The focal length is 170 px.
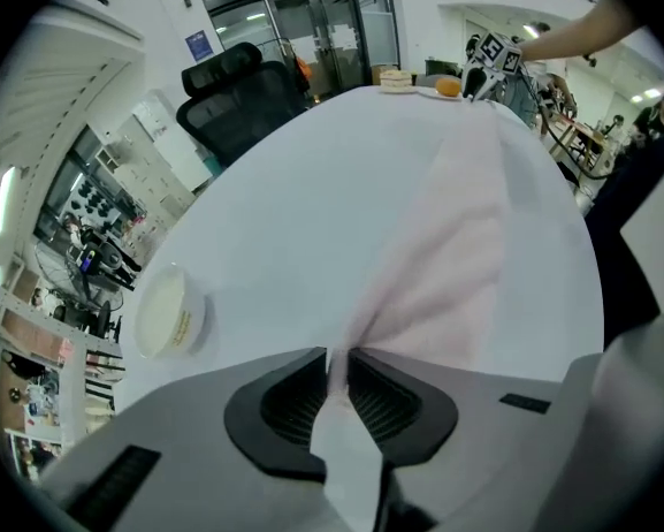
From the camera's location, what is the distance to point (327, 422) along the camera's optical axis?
0.334 ft

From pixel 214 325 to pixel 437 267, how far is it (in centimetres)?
22.7

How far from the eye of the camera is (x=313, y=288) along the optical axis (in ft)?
0.510

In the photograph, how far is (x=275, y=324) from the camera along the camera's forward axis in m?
0.148

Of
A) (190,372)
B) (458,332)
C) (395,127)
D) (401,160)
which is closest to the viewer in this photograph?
(458,332)

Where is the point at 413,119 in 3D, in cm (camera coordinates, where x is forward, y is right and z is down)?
(28.6, 17.7, -32.2)

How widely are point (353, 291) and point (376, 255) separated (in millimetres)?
41

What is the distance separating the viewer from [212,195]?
304 millimetres

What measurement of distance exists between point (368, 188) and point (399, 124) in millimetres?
227

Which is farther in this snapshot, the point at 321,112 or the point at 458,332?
the point at 321,112

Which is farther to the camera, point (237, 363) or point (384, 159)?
point (384, 159)

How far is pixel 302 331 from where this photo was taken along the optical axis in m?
0.139

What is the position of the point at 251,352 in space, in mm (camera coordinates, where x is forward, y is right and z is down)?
(140, -72, 78)

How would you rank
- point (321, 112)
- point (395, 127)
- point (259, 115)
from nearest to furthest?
point (395, 127), point (321, 112), point (259, 115)

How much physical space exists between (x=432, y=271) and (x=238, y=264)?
204 mm

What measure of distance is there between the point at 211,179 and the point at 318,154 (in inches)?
130.10

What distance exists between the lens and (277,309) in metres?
0.154

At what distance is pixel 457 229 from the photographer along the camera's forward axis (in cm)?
14.3

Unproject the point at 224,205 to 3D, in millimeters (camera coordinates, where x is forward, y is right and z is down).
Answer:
(267, -188, -105)

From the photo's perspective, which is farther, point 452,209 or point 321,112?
point 321,112

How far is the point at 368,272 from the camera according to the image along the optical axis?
0.487 feet

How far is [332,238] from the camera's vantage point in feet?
0.580

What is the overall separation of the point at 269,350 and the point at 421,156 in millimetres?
311
